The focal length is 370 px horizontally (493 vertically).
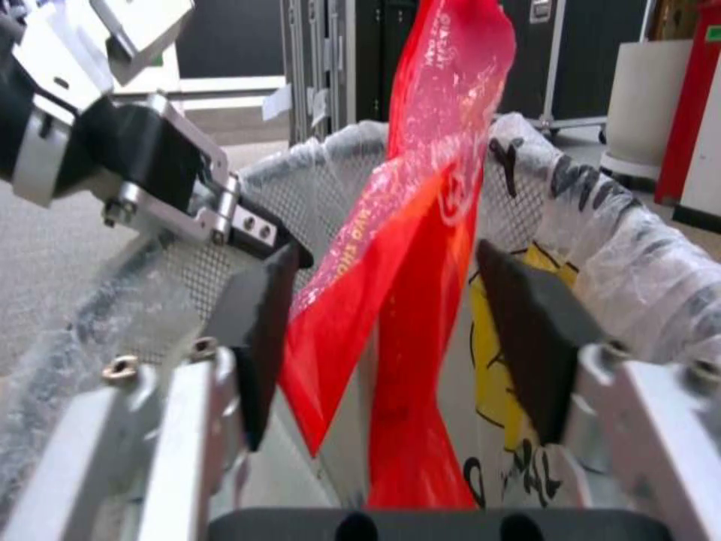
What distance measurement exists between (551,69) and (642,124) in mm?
791

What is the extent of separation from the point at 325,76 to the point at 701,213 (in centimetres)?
153.9

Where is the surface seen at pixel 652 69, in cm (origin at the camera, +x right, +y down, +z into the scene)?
(122.2, -63.3, 150.5)

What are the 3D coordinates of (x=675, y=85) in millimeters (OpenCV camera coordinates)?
(1278, -564, 1459)

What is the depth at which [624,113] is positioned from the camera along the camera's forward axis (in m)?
1.636

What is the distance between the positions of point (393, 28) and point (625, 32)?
5.780 feet

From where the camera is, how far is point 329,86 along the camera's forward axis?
1700 millimetres

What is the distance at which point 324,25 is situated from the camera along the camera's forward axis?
164.5cm

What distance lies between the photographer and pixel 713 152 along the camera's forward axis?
3.994 feet

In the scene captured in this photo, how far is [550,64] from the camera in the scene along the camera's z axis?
223.1 centimetres

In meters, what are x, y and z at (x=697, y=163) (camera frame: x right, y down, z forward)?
(1.185, -0.282, 1.264)

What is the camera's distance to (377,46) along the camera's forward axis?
153.3 centimetres

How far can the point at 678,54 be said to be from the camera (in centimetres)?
143.1

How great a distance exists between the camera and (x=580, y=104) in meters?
2.363

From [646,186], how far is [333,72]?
1.467 m

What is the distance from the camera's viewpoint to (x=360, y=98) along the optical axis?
1.574 metres
